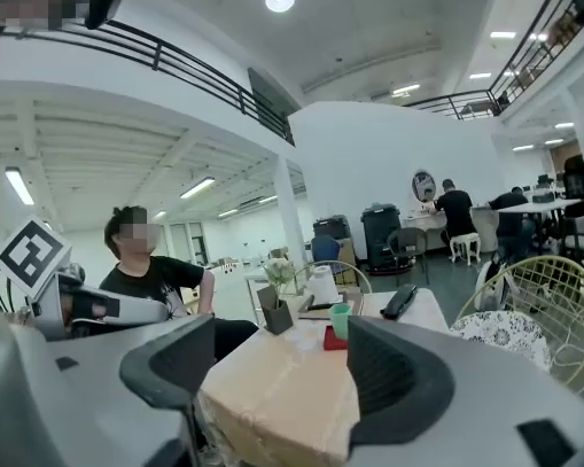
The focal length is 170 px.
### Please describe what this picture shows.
The picture shows a wide-angle view past a gripper's dark jaws toward a covered table holding a green cup, a plant and other small items, in a large white room with an upper-level railing where a person in a black T-shirt sits on the left and others sit at desks in the background.

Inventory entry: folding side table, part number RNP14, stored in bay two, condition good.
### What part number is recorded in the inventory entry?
RNP14

### camera to pixel (132, 235) distance pls
Use m.
0.56 meters

### Let me know the depth of pixel (363, 163). Use m.
3.07 meters

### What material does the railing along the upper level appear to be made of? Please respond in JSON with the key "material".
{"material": "metal"}

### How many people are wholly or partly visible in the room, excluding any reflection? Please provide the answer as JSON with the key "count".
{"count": 3}

### Can you tell how far the cup near (339, 319) is from the camera in m?
0.46 meters

### Given pixel (233, 121) and pixel (250, 326), return the one farther from the camera.
pixel (233, 121)

